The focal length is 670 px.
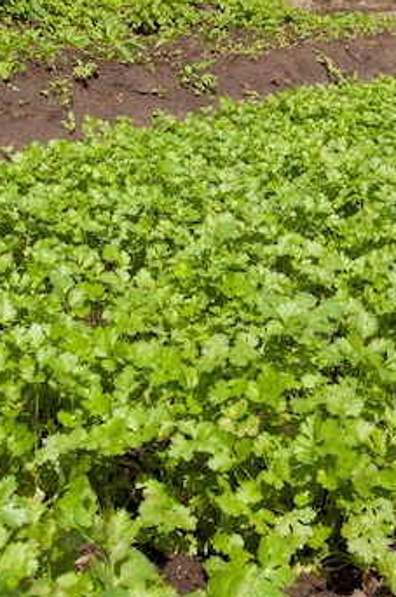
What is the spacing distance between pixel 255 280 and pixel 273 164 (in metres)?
2.02

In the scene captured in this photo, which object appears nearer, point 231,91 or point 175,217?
point 175,217

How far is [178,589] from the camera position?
2487mm

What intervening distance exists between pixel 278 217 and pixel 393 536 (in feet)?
7.57

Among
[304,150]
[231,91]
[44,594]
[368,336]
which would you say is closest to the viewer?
[44,594]

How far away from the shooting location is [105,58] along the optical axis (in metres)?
8.16

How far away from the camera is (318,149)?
5.70 metres

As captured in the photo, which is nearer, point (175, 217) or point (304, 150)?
point (175, 217)

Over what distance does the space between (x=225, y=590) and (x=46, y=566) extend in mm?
681

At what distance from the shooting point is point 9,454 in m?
2.65

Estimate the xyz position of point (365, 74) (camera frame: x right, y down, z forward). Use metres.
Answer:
(2.67, -3.57, 10.37)

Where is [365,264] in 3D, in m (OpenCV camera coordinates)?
(0.94, -0.19, 3.75)

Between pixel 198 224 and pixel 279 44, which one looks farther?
pixel 279 44

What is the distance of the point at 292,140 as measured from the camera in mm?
6133

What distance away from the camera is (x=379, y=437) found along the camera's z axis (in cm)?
255

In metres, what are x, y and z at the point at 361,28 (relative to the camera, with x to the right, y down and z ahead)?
(2.86, -4.69, 11.26)

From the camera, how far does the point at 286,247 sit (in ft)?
12.5

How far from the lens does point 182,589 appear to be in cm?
248

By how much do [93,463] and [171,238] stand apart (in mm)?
1811

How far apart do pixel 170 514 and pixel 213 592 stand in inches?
26.7

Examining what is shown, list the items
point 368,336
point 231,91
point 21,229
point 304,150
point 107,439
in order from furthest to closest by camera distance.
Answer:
point 231,91, point 304,150, point 21,229, point 368,336, point 107,439

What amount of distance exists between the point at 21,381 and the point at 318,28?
32.0 ft

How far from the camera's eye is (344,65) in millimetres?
10203
